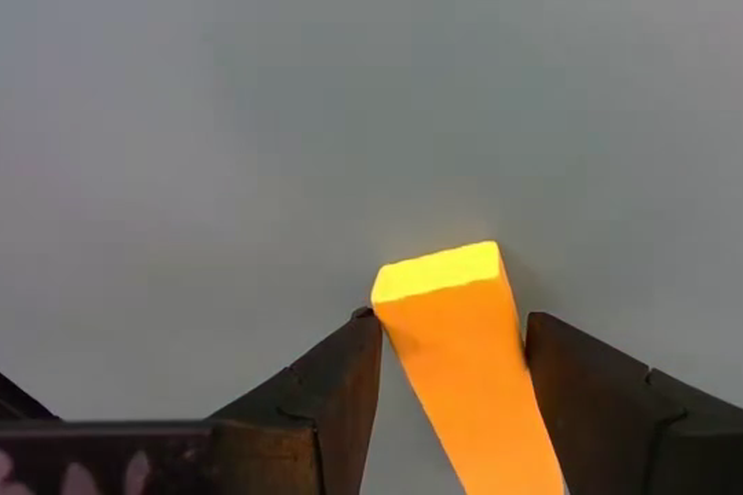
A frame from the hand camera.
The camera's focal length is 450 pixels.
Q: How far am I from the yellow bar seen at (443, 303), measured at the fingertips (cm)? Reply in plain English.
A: The yellow bar seen at (443, 303) lies roughly 1.7 cm from the fingertips.
